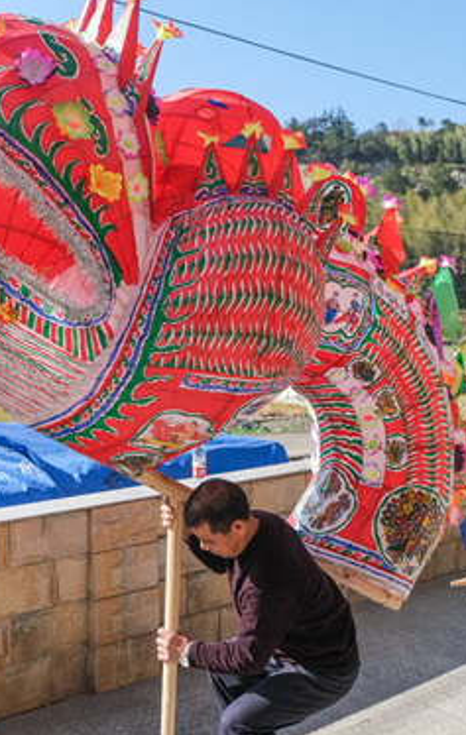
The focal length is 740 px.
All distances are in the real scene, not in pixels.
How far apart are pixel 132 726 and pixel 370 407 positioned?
1629 millimetres

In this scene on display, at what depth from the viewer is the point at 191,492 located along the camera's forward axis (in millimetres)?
2416

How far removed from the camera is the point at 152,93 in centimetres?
180

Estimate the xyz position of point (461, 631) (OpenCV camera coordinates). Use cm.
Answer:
(123, 143, 422)

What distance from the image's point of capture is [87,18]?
1.83 meters

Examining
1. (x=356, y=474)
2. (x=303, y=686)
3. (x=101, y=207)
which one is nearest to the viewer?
(x=101, y=207)

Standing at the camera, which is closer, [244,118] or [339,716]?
[244,118]

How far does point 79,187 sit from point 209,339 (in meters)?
0.51

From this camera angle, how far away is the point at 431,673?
3.72 metres

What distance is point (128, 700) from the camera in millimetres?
3287

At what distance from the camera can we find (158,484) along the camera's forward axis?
2336mm

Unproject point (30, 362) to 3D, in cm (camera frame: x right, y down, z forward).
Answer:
(-50, -1, 180)

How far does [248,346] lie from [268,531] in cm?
61

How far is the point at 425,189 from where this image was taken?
63138 millimetres

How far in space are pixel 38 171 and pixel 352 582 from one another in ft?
6.37

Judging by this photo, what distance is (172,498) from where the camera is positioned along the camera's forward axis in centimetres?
240

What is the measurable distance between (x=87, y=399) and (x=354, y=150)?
82153 millimetres

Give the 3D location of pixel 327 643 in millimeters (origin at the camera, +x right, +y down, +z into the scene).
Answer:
(287, 845, 2363)

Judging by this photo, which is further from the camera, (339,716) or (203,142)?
(339,716)

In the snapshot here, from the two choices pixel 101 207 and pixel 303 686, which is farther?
pixel 303 686

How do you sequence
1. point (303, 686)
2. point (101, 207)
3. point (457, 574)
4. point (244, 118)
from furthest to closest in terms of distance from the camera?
point (457, 574) > point (303, 686) > point (244, 118) > point (101, 207)

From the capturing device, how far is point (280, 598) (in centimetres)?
216

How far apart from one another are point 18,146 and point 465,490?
94.6 inches
